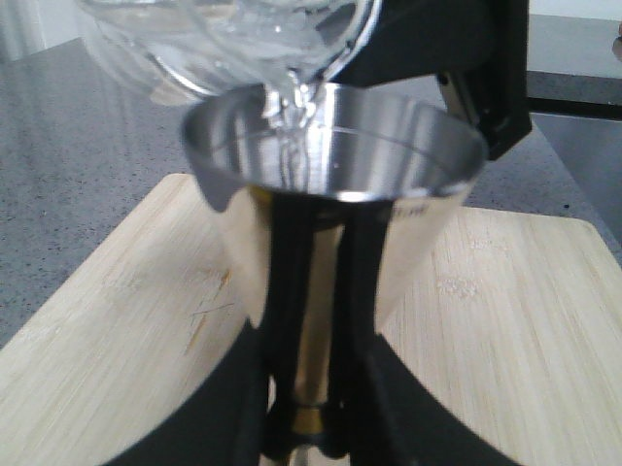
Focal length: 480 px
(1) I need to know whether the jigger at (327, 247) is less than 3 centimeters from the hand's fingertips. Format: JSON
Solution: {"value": false}
